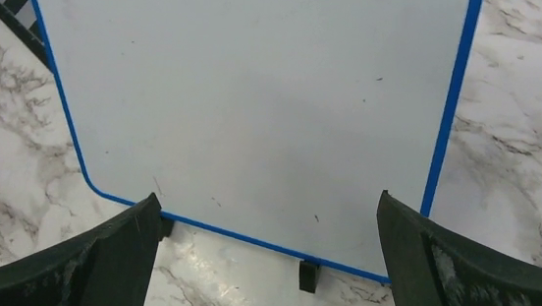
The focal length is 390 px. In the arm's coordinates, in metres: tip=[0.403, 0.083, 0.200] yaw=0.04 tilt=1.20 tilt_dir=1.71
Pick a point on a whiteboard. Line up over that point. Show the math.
Whiteboard: pixel (265, 88)
Going straight down, the gripper lands at: (323, 242)
Error right in the image ≈ -0.023 m
Error up in the image ≈ 0.088 m
Image right, in the arm's axes = (cos(yaw), sin(yaw)) = (cos(0.04), sin(0.04)) = (0.999, 0.040)
Image up, in the arm's axes = (-sin(yaw), cos(yaw)) = (-0.040, 0.999)
Move = error right × image right + error up × image up = -0.023 × (0.999, 0.040) + 0.088 × (-0.040, 0.999) = (-0.026, 0.087) m
Goal = tip + move = (0.403, 0.083) + (-0.026, 0.087) = (0.377, 0.170) m
Length of the move = √((-0.026)² + 0.087²) = 0.091 m
Lined up to begin with (within 0.02 m)? 0.091 ≥ 0.02, so no
